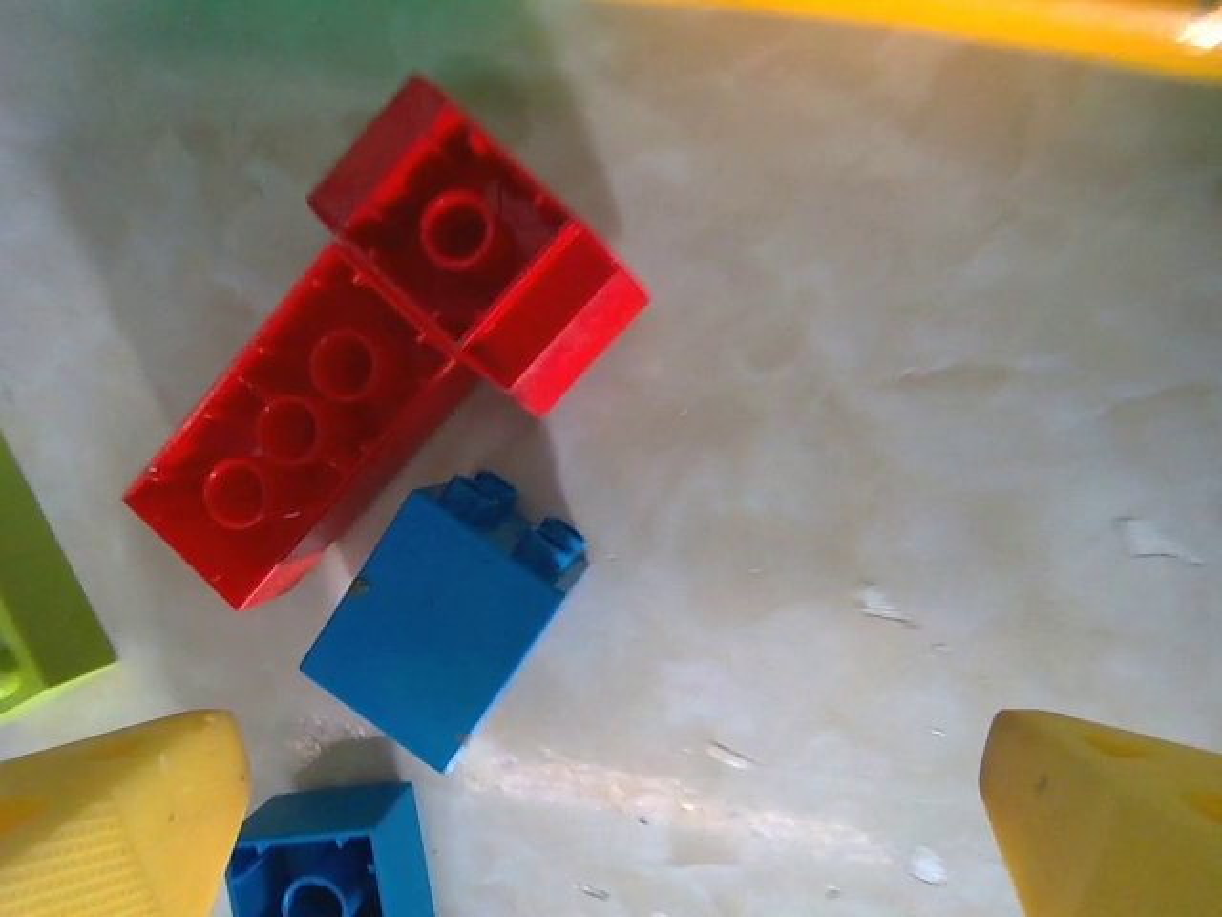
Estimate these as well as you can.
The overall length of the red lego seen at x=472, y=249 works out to 59 mm.
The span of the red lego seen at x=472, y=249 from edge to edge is 33 mm.
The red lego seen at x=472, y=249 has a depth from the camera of 136 mm.
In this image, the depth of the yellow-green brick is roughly 155 mm.
